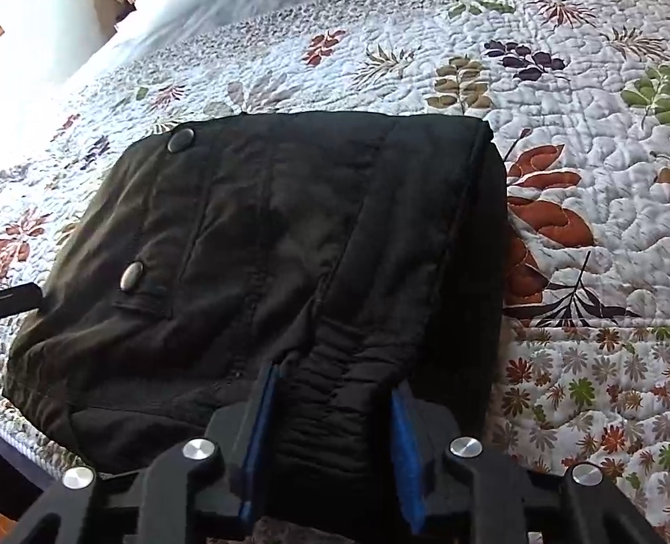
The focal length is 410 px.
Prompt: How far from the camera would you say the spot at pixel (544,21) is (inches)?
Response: 13.8 in, roughly.

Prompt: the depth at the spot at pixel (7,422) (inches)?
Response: 11.6 in, roughly.

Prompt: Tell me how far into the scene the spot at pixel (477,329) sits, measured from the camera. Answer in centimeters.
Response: About 16.8 cm.

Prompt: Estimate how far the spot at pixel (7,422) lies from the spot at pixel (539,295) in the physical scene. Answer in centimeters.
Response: That's roughly 47.2 cm.

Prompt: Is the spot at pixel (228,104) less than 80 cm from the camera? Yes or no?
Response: yes

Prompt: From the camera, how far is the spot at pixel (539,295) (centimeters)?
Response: 20.1 cm or so.

